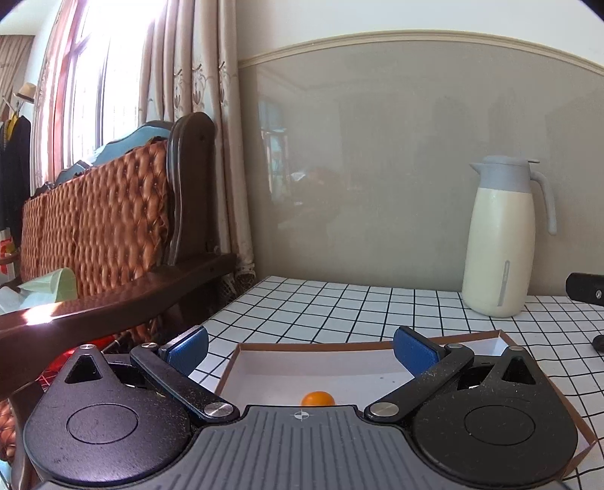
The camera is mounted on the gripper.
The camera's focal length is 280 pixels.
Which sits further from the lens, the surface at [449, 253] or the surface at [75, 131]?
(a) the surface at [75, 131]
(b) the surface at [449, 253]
(a) the surface at [75, 131]
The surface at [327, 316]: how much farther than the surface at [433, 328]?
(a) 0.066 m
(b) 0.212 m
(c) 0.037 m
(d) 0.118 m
(a) 0.066 m
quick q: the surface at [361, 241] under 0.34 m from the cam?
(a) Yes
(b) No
(b) No
